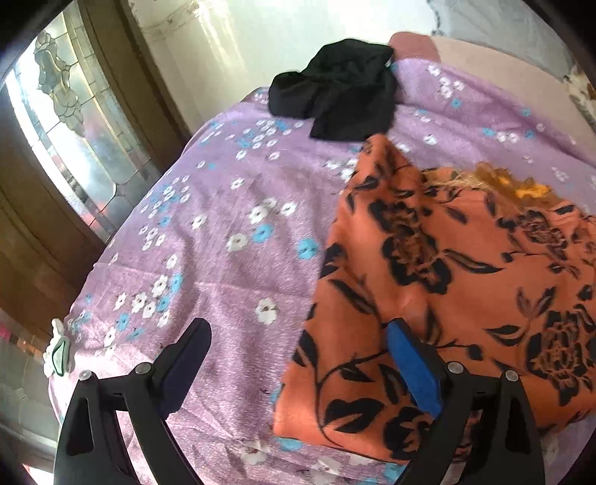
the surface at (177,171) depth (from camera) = 40.7cm
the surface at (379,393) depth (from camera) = 8.6cm
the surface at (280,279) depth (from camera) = 18.3cm
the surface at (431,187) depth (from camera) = 19.2cm
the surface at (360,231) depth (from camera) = 13.7cm
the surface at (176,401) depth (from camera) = 6.3cm
